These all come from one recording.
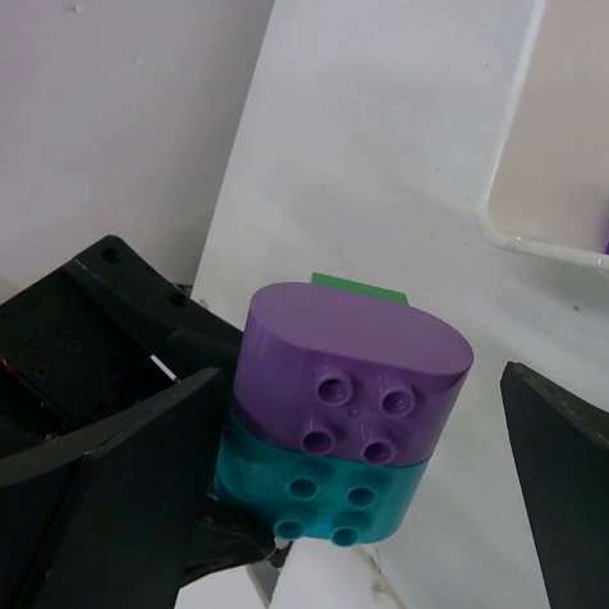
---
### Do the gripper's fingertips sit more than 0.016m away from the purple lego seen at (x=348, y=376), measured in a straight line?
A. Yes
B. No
A

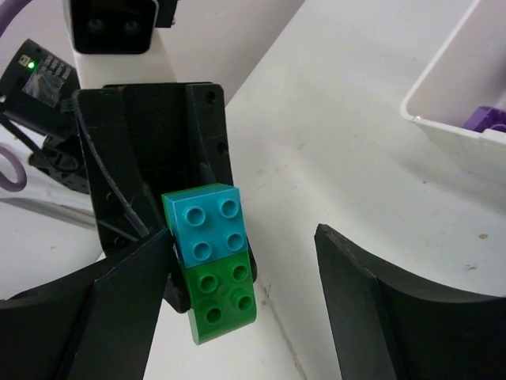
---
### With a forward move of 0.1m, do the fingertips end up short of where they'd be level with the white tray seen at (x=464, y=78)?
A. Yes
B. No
A

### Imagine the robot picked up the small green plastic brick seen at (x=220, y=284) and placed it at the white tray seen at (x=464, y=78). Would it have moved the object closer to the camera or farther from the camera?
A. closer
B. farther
B

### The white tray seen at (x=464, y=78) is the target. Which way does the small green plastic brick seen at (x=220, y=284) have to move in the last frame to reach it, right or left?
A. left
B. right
B

